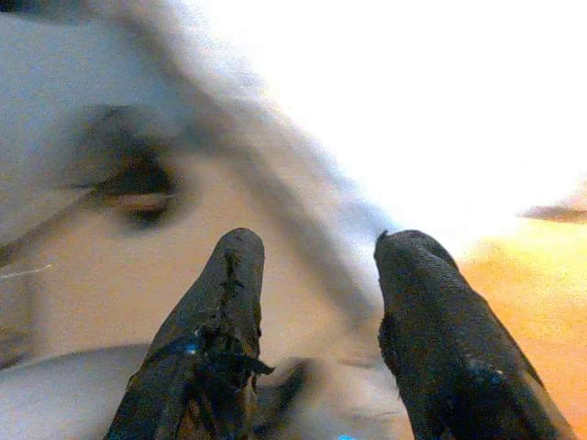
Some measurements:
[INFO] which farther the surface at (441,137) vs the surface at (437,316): surface at (441,137)
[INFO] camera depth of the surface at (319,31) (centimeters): 28.4
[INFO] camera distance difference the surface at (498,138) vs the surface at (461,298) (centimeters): 12.2
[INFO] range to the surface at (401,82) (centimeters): 22.9
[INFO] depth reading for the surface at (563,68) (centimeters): 18.7
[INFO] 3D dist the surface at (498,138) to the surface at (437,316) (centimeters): 16.0
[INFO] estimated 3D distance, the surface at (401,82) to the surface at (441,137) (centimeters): 4.9
